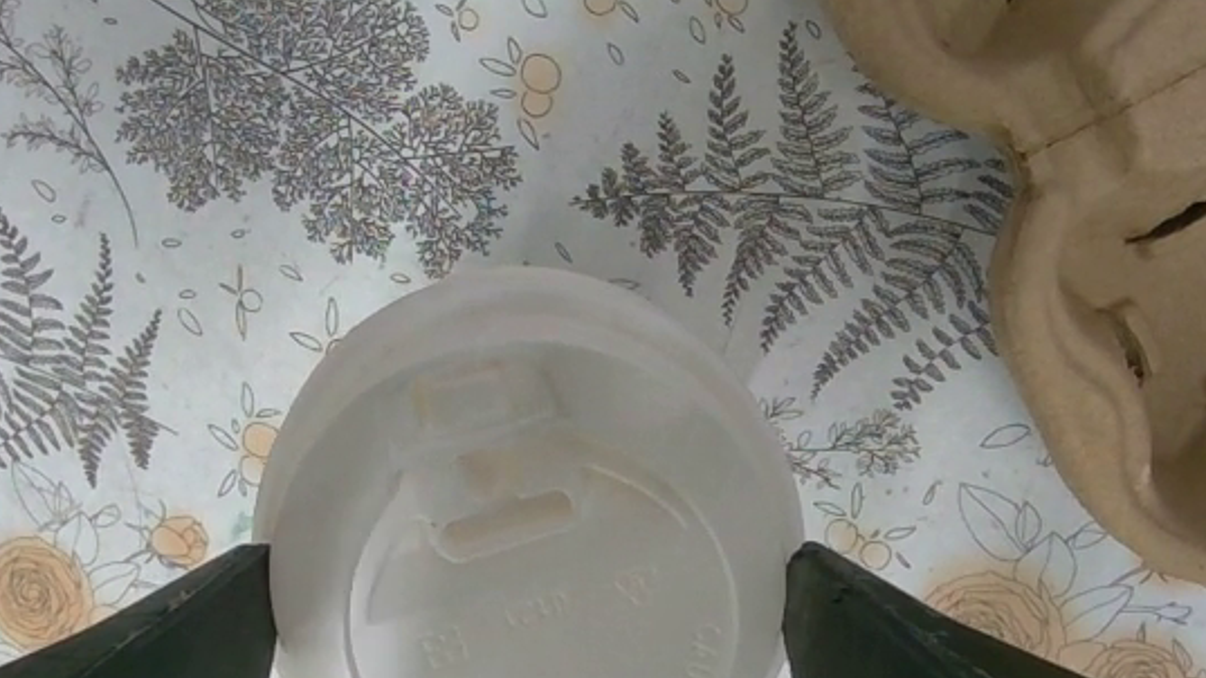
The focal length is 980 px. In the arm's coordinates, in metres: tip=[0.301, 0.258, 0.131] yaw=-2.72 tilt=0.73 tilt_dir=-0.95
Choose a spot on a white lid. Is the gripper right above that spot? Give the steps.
White lid: pixel (526, 519)
Spot straight below the gripper: (527, 558)
Offset right in the picture ≈ 0.001 m
Offset up in the picture ≈ 0.006 m
Picture right, in the arm's axes = (cos(yaw), sin(yaw)) = (cos(-2.72), sin(-2.72)) = (-0.912, -0.409)
Picture up, in the arm's axes = (-sin(yaw), cos(yaw)) = (0.409, -0.912)
Move = offset right × picture right + offset up × picture up = 0.001 × (-0.912, -0.409) + 0.006 × (0.409, -0.912) = (0.002, -0.006) m
Target = tip + move = (0.301, 0.258) + (0.002, -0.006) = (0.303, 0.252) m
Length of the move = √(0.002² + (-0.006)²) = 0.006 m
Lined up (within 0.02 m)? 0.006 < 0.02, so yes
